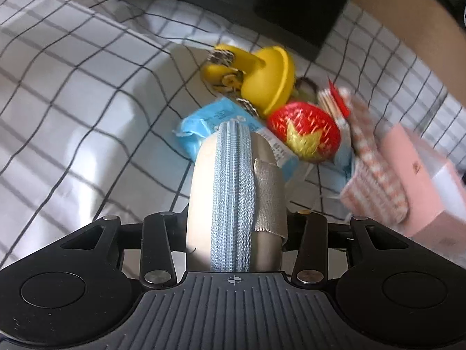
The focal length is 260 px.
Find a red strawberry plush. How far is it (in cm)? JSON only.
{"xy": [305, 132], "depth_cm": 24.0}
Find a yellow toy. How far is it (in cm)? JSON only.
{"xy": [260, 77], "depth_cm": 28.0}
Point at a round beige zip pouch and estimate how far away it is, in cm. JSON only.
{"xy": [233, 187], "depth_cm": 9.0}
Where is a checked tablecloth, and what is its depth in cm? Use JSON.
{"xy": [42, 84], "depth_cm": 17.2}
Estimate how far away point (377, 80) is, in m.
0.408
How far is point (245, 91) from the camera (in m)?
0.294
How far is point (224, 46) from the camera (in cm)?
26.6
